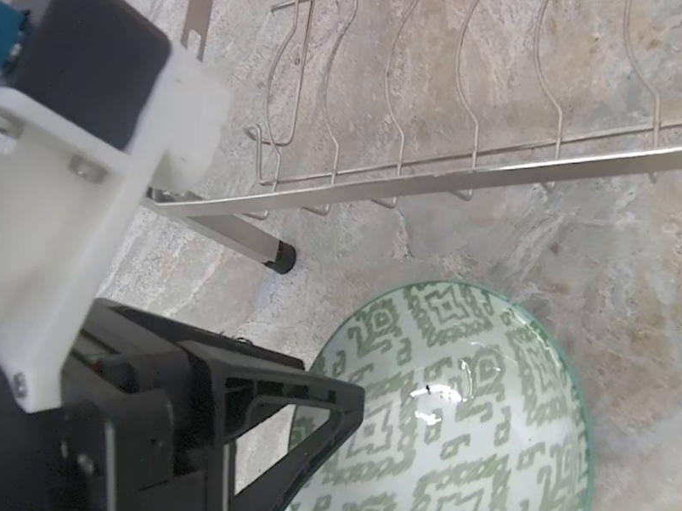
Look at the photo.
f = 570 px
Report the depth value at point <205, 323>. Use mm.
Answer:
357 mm
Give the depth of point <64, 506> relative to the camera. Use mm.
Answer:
148 mm
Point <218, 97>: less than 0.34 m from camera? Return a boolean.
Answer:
true
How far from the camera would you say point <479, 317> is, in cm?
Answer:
20.5 cm
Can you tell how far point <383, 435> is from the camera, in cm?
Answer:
22.2 cm
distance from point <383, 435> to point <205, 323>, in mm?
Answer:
166 mm
